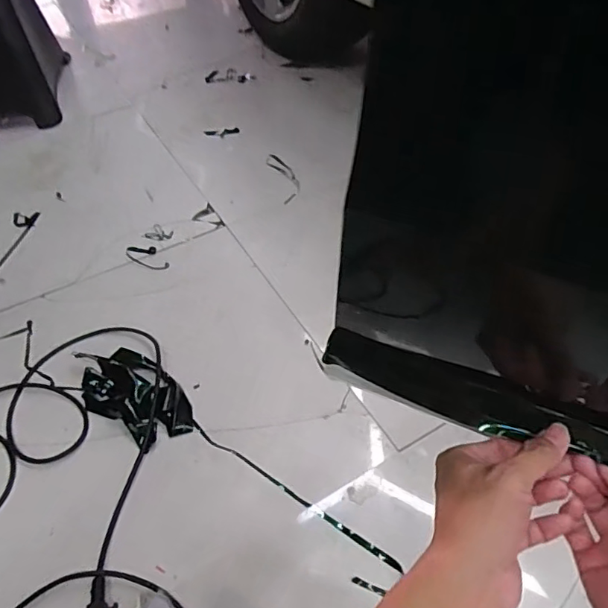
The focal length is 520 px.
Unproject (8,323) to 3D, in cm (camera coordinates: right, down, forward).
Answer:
(-53.6, 3.4, 93.7)

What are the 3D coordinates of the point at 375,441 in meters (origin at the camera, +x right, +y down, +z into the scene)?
(0.110, 0.211, 0.792)

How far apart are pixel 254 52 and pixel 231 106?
35.3 cm

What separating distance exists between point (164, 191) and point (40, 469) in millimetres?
664

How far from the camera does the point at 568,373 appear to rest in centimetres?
34.4

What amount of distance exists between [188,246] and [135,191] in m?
0.23

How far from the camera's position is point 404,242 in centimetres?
59.6

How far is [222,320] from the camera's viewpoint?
93.8 centimetres

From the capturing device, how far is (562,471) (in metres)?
0.35

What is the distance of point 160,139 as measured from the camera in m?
1.33

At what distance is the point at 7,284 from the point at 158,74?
0.92 meters

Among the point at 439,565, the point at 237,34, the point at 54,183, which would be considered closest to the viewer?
the point at 439,565

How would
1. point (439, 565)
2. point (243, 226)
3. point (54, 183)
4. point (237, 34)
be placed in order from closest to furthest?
point (439, 565)
point (243, 226)
point (54, 183)
point (237, 34)

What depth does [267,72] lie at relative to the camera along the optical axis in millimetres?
1594

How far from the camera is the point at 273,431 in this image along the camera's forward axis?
2.649ft

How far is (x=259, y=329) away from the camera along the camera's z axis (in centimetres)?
92.6

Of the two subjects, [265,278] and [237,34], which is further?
[237,34]

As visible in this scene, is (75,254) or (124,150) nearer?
(75,254)

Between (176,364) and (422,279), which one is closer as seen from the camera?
(422,279)

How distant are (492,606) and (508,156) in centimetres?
44.7

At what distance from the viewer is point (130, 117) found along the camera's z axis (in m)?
1.40

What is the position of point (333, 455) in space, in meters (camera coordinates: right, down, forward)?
(0.044, 0.228, 0.778)

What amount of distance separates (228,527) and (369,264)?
412 mm
